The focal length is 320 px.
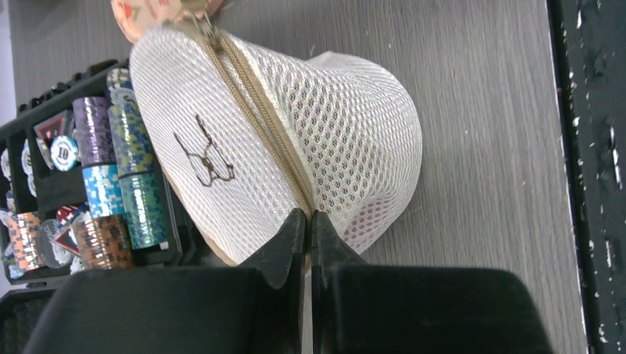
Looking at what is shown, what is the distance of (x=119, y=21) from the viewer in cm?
37.1

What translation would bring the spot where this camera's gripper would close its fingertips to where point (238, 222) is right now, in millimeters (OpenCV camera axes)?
(-40, 7, 34)

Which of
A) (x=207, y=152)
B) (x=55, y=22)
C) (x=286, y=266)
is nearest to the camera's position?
(x=286, y=266)

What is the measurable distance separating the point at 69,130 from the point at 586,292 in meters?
0.505

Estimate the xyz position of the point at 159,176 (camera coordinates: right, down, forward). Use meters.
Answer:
(-0.145, -0.002, 0.300)

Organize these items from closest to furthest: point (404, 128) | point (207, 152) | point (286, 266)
point (286, 266) → point (207, 152) → point (404, 128)

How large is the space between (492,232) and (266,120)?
0.631ft

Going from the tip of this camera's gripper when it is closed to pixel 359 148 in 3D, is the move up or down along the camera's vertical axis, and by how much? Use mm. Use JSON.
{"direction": "up", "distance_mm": 33}

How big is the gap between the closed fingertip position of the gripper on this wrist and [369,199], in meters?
0.038

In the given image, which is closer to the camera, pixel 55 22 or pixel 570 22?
pixel 570 22

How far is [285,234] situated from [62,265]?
0.394 metres

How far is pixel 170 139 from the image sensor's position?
19.1 cm

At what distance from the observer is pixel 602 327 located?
0.676 feet

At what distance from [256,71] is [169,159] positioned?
0.111 meters

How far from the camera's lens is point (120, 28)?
1.219 feet

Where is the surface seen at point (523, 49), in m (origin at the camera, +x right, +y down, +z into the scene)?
(0.148, -0.091, 0.222)

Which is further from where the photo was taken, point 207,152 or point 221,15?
point 221,15

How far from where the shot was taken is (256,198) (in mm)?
160

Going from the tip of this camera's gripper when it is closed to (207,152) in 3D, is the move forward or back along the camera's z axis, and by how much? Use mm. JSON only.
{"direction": "forward", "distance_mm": 23}

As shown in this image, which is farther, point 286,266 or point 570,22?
point 570,22

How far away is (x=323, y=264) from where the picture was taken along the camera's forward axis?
83 mm

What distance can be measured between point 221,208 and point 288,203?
61 mm

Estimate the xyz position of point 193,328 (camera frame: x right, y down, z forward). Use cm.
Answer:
(-1.1, 1.4, 3.1)

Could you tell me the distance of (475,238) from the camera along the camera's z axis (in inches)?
9.30

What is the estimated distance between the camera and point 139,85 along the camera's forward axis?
0.185 meters

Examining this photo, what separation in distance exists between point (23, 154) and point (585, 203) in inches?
23.43

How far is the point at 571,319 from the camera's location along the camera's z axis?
0.698 ft
